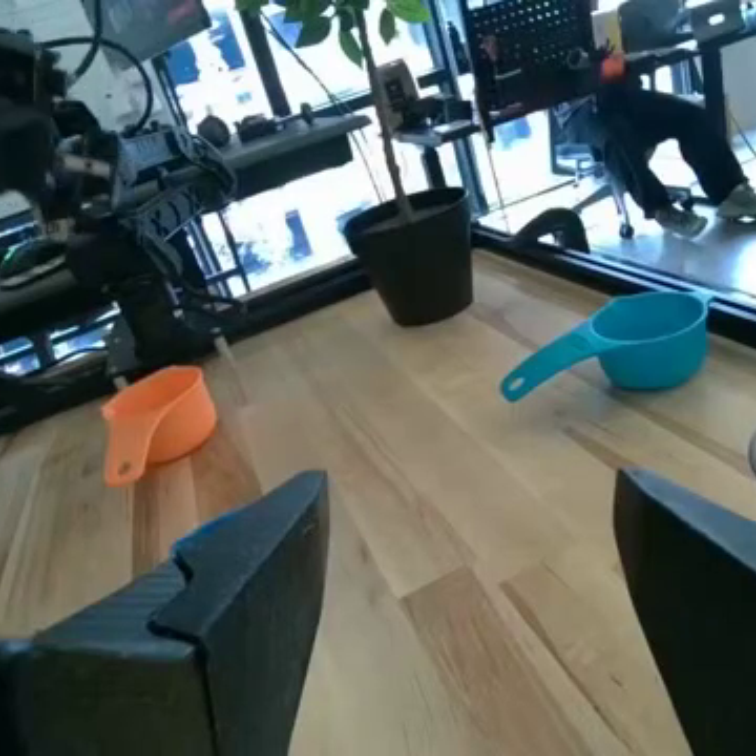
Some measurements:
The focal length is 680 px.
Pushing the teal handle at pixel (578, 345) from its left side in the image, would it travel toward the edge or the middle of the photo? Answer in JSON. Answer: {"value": "the edge"}
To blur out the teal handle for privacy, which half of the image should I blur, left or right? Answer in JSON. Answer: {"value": "right"}
